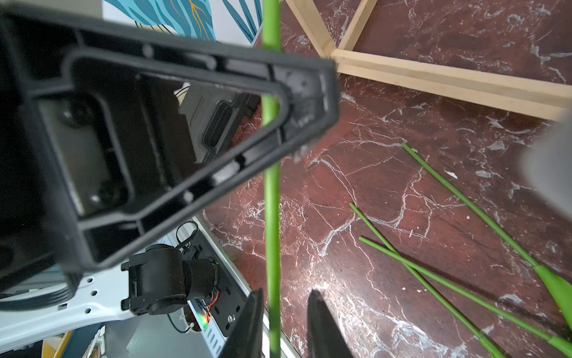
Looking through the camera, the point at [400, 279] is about ten inches away.
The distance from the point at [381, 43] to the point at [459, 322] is fourteen inches.
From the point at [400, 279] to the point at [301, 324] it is six inches.
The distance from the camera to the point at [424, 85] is eleven inches.
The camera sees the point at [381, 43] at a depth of thirteen inches.
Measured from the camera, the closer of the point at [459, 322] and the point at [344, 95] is the point at [459, 322].
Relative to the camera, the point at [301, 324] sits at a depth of twelve inches.
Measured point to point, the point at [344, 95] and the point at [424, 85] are five inches apart.
